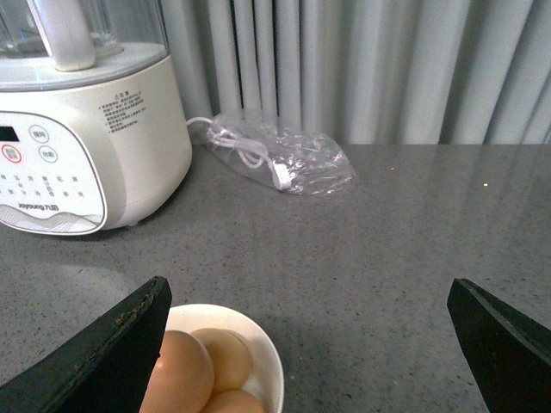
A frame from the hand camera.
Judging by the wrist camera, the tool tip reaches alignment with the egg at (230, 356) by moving down.
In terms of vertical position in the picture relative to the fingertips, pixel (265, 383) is further down.
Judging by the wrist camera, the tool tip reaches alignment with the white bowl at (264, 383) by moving down.
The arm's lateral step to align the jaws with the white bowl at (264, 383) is 1.5 centimetres to the left.
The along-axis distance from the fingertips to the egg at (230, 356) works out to 6.2 centimetres.
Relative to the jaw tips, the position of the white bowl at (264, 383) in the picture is lower.
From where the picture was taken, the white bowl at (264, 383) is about 21.0 centimetres away.
